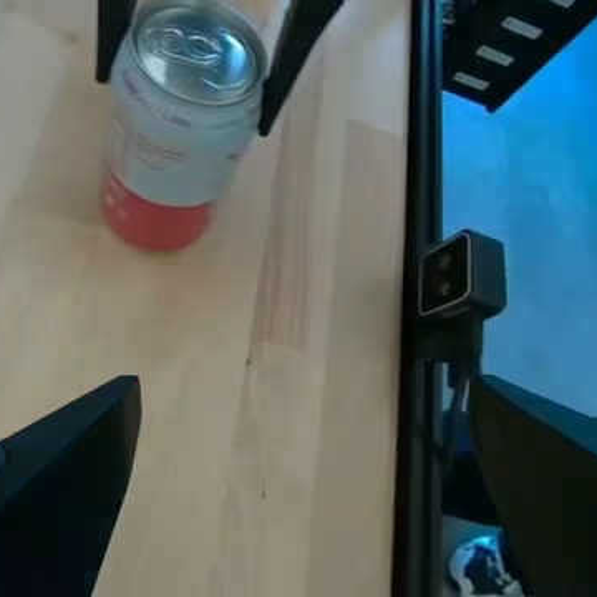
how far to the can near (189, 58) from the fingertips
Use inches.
6.1
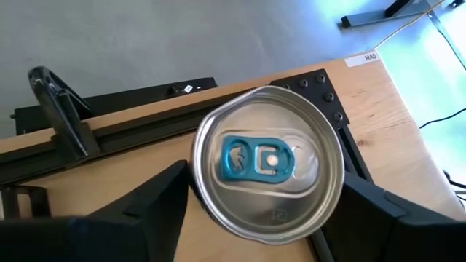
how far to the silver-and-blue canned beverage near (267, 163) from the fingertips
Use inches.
1.1
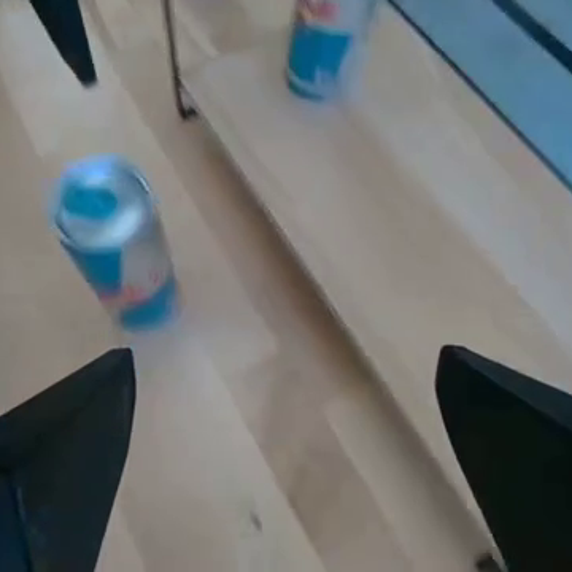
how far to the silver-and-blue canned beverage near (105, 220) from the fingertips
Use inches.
6.3
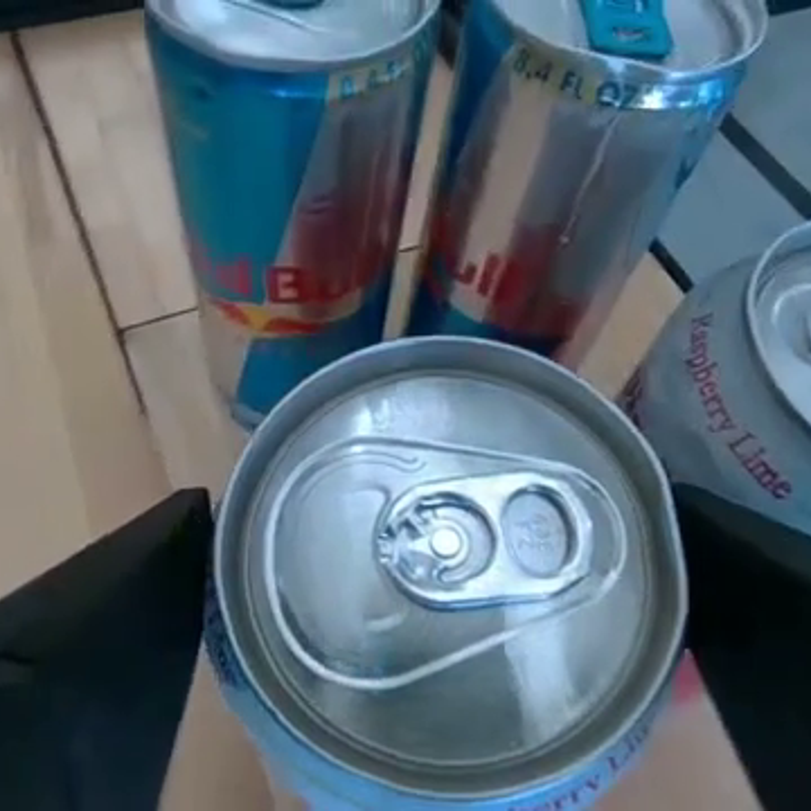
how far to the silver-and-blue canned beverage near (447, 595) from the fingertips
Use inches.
1.2
